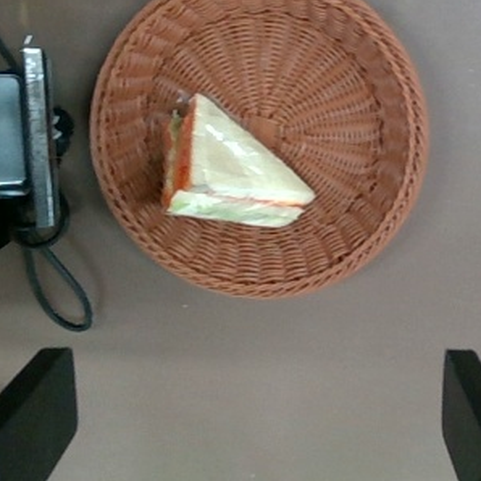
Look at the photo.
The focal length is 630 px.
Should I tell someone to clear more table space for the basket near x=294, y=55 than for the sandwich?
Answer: yes
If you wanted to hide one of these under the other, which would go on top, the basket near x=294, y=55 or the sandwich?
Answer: the basket
